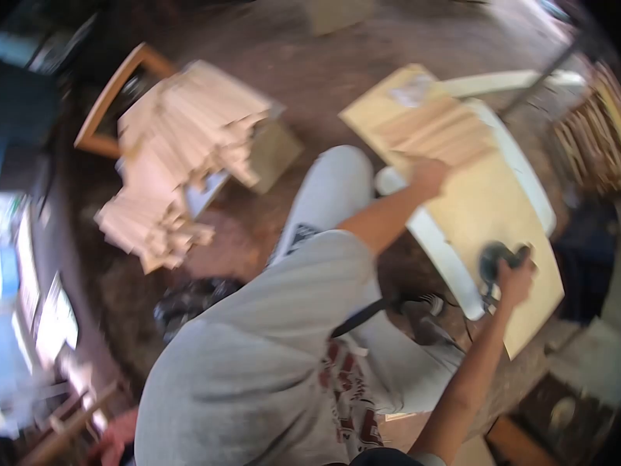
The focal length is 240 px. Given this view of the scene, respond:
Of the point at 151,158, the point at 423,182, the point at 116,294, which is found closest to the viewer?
the point at 423,182

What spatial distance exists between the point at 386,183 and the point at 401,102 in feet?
0.78

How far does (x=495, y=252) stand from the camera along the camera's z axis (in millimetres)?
477

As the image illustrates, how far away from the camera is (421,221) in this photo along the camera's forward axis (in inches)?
22.26

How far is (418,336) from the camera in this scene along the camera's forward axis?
2.294 ft

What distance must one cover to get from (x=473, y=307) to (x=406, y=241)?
444mm

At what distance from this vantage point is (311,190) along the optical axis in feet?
1.59

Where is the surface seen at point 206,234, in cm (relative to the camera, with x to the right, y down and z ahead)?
(-27.0, 0.2, 57.8)

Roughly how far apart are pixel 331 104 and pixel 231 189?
69.4 centimetres

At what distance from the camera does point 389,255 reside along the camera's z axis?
3.051 ft

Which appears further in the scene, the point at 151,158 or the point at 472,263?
the point at 151,158

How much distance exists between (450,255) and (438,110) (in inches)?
15.74

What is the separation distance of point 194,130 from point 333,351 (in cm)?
64.8

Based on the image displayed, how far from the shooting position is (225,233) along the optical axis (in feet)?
3.68

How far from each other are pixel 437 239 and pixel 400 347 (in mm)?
289

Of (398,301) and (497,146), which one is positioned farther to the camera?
(398,301)

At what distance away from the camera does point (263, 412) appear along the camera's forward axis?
0.359ft

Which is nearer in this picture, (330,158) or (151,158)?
(330,158)

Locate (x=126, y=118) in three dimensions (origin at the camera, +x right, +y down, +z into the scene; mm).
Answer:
(-750, -492, 685)

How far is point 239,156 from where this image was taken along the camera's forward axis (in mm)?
575

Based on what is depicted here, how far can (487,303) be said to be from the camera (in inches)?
19.78

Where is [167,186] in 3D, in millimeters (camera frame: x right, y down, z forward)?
(-433, -148, 623)

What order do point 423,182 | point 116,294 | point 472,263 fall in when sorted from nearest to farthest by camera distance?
1. point 423,182
2. point 472,263
3. point 116,294
